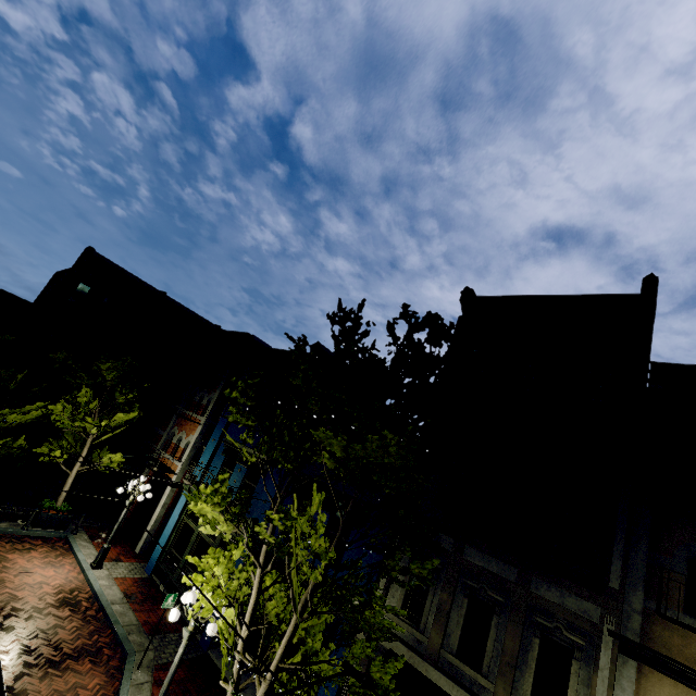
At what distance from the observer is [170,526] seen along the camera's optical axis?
51.3ft

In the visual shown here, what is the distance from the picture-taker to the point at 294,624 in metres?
7.41

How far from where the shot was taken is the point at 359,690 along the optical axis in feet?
23.0

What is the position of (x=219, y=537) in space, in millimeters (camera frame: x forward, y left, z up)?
(13914, 5153, -7588)

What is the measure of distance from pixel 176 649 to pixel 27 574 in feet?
19.8

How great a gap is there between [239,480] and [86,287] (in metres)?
17.5

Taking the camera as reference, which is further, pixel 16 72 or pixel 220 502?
pixel 16 72

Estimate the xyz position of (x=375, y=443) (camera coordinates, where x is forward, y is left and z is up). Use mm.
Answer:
(7039, -561, -1925)

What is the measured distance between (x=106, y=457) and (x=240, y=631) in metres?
12.7

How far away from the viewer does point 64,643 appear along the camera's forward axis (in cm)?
997

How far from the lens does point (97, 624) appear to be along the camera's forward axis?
1118 cm

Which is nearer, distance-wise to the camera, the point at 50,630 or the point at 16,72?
the point at 50,630

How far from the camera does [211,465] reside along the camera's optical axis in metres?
16.0

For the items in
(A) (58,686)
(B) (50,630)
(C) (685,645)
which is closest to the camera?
(C) (685,645)

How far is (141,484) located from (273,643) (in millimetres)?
10021

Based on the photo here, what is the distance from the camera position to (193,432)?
62.0 feet

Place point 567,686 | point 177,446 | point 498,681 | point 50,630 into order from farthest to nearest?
point 177,446, point 50,630, point 498,681, point 567,686

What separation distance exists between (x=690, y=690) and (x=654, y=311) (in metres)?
7.91

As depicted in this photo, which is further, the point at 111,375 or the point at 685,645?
the point at 111,375

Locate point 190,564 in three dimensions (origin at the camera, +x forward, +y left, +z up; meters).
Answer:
(14.28, 6.45, -8.90)

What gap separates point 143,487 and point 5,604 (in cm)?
484

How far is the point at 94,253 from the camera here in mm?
22406

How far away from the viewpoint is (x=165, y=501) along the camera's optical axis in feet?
56.7
